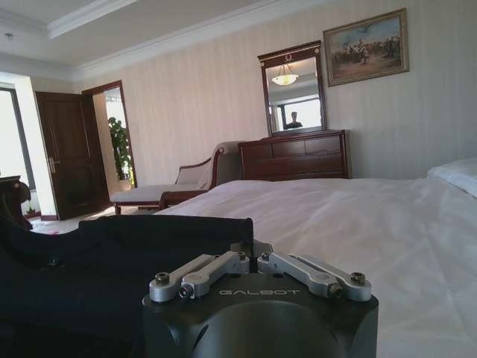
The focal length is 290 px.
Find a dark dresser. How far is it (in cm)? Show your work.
Pixel: (317, 154)
Endpoints: (240, 158), (347, 153)
Size in the image = √((347 - 240)² + (158 - 153)²) = 107 px
Physical size ≈ 114.6 cm
Distance = focal length × physical size / size in the image = 290 × 114.6 / 107 = 310.6 cm
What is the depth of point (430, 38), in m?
2.814
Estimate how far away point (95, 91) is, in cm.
484.8
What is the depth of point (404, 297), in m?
0.399
